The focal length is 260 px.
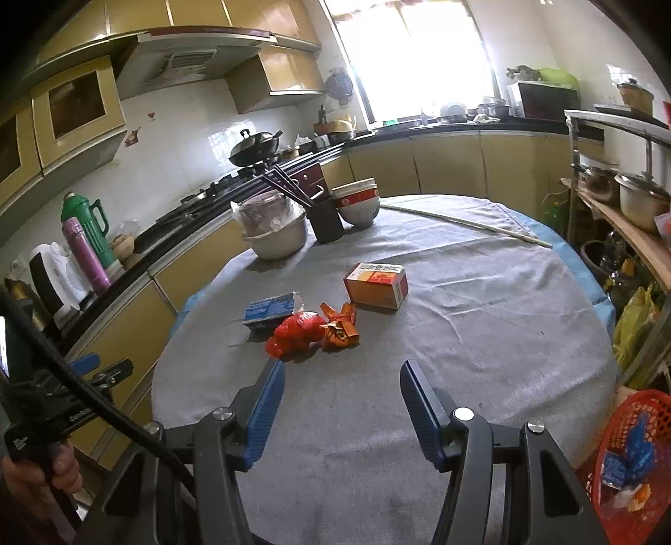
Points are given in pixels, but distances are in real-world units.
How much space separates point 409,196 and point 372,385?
647 mm

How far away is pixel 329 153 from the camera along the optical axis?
1348 millimetres

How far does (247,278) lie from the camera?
612 millimetres

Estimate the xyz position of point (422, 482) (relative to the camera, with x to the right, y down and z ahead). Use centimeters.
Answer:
(7.3, 16.6, 17.6)

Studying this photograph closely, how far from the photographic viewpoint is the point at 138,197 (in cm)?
90.8

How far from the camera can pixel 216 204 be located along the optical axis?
809mm

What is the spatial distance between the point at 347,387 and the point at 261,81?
1750 millimetres

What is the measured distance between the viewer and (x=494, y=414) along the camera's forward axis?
0.201 metres

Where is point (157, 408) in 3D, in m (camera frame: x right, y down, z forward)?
(-0.312, 0.193, 0.327)

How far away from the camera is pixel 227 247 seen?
2.689 feet

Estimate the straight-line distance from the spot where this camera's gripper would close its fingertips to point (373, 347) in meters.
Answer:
0.205

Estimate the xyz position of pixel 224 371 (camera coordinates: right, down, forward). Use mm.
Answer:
(-182, 119, 366)

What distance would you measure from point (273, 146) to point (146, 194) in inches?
28.45

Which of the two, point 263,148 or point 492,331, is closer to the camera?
point 492,331

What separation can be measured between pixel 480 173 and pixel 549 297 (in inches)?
51.20

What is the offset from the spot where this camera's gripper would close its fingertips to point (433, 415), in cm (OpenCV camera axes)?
(3.2, 0.5, -5.0)

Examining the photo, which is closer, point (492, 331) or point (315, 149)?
point (492, 331)

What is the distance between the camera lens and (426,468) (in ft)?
0.610

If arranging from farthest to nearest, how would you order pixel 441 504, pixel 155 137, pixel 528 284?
pixel 155 137 > pixel 528 284 > pixel 441 504

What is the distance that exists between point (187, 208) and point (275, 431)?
76.5 cm

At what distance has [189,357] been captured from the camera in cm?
41.8

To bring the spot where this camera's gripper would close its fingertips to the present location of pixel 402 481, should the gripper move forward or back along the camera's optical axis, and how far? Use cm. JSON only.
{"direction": "forward", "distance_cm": 5.4}

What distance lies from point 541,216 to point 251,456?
5.833ft

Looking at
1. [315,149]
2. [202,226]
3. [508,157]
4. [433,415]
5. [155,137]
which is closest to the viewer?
[433,415]

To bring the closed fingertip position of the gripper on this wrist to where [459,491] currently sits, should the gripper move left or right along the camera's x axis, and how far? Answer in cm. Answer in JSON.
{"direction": "right", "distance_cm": 3.0}

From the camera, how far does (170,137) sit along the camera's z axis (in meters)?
0.987
